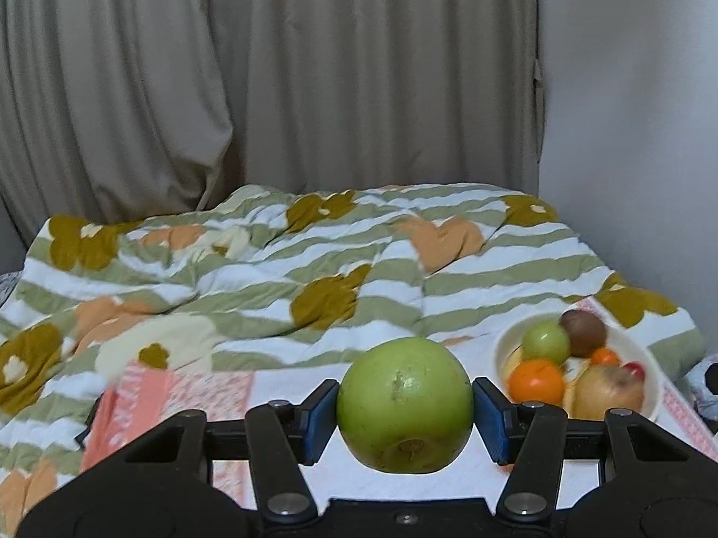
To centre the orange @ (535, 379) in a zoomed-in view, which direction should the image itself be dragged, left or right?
left
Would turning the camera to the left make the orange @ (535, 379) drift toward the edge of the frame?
yes
